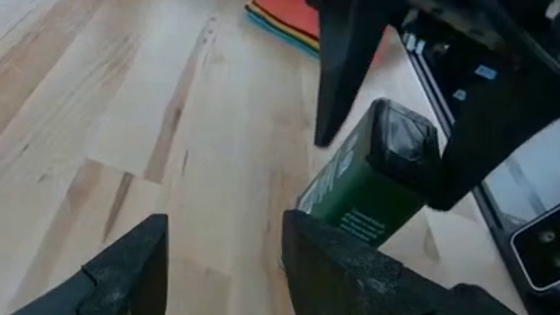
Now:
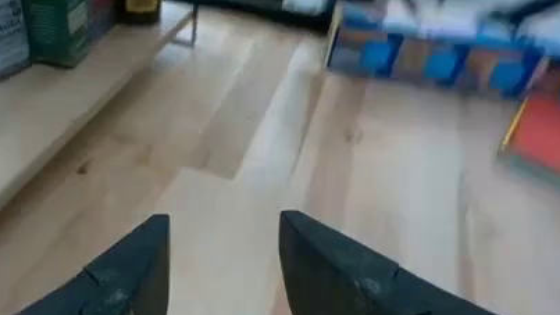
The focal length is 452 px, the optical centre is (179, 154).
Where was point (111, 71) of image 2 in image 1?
out of view
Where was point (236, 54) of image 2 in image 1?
out of view
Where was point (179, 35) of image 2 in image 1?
out of view
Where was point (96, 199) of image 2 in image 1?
out of view
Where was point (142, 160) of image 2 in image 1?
out of view
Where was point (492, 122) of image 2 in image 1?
out of view
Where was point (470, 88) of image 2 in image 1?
out of view
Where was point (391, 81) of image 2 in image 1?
out of view
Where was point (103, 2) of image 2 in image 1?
out of view
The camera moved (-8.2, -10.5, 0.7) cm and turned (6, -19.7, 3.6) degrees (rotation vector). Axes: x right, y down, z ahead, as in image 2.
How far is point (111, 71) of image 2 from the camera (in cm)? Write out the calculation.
Same point in image 1: out of view, so can't triangulate
Depth by eye ≈ 40.8 cm
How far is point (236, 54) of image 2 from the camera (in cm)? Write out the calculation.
Same point in image 1: out of view, so can't triangulate
Depth by eye ≈ 54.1 cm
